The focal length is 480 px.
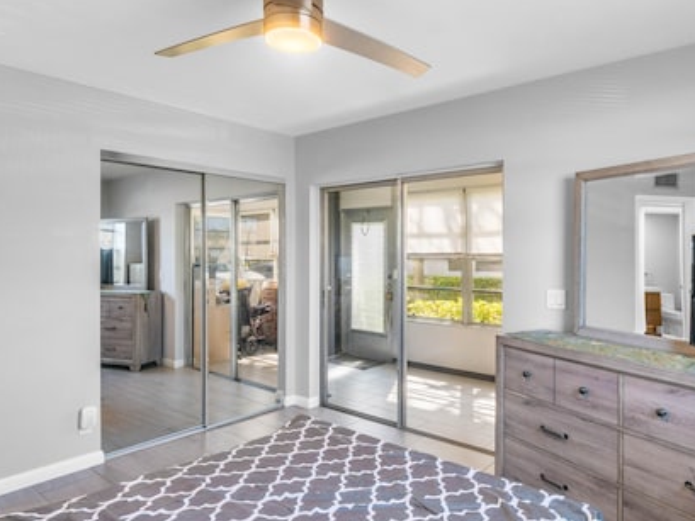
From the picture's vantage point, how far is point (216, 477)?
187 centimetres

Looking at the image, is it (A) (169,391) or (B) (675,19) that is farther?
(A) (169,391)

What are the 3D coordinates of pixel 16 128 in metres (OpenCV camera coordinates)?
(-1.98, -0.80, 3.03)

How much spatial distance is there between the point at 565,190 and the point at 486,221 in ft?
7.75

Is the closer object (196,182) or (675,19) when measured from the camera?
(675,19)

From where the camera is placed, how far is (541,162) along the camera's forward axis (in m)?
3.02

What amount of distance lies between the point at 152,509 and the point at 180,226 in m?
2.80

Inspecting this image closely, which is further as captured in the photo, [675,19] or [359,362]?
[359,362]

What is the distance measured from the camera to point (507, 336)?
2717mm

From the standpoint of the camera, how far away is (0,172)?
2988 millimetres

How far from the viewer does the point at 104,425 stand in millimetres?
3780

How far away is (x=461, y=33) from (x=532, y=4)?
1.30 ft

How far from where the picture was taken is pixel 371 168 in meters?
4.06

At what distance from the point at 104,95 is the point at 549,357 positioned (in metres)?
3.30

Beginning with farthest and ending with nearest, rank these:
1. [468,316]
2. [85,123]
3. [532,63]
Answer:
[468,316] → [85,123] → [532,63]

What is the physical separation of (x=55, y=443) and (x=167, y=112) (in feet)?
7.81

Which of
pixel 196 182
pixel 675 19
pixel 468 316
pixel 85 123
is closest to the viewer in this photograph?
pixel 675 19

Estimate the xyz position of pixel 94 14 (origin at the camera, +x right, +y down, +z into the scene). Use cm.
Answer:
(-116, -115, 229)

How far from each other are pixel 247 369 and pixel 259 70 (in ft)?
9.09

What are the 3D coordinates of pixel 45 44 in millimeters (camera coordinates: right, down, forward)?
(-1596, -1154, 2653)

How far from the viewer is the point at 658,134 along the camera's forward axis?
2.49m

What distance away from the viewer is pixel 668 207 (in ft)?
7.96

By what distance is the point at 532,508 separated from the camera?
156 cm
